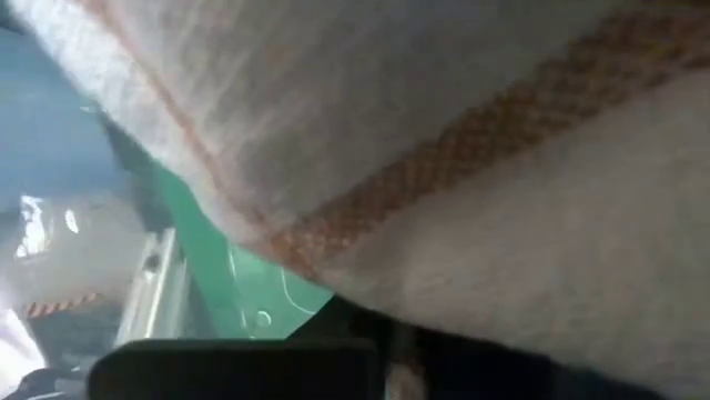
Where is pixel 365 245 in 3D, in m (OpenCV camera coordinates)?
(0.002, 0.008, 0.065)

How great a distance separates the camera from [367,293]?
6.4cm

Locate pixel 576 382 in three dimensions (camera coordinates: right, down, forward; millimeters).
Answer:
(24, 19, 38)

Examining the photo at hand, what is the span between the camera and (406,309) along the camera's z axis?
6.1 centimetres

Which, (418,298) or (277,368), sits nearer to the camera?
(277,368)

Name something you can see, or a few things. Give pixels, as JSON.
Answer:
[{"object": "cloth", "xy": [445, 132]}]

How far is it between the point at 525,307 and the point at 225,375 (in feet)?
0.13

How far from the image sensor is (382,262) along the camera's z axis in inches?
2.52

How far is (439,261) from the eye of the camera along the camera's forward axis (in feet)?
0.19

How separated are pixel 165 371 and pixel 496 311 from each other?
4.4 cm

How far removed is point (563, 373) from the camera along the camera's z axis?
4.0cm

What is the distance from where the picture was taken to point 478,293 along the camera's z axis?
0.05 m

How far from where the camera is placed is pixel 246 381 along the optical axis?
3.5cm

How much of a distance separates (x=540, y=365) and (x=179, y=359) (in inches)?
1.64

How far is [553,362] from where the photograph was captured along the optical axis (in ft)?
0.14
